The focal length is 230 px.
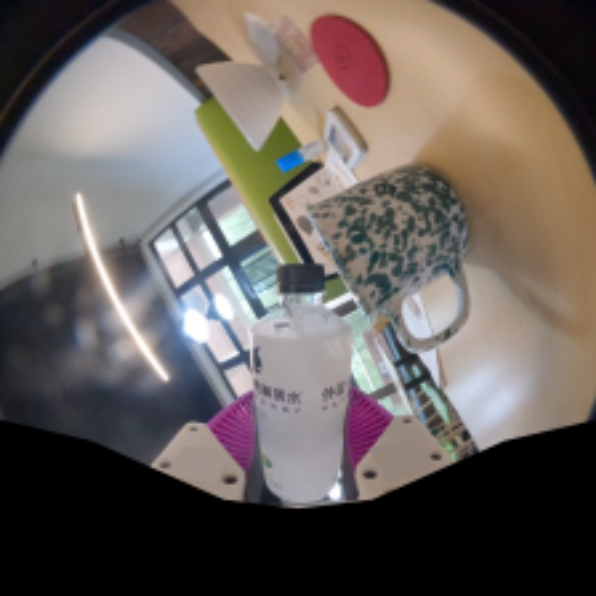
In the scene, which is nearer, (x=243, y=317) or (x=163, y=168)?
(x=163, y=168)

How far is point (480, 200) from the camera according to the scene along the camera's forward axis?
0.087m

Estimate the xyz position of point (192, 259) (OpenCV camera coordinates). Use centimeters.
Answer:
(-154.5, -54.1, 309.7)

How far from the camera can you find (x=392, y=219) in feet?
0.369

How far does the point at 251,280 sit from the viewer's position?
10.171ft

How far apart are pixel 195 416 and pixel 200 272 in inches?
79.30

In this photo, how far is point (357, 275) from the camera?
0.382ft

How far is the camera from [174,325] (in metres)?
3.043

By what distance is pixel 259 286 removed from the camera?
310.8cm

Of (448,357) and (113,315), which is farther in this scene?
(113,315)

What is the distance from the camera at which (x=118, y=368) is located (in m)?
1.790

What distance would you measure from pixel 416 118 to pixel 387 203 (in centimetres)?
6.3

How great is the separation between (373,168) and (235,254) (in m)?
2.999

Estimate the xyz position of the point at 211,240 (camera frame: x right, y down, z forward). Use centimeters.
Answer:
(-123.6, -78.6, 304.4)

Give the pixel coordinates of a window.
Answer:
(200, 267)

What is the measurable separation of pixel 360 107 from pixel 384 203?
0.112 meters

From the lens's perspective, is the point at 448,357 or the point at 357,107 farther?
the point at 448,357

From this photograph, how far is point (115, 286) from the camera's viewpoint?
7.274ft
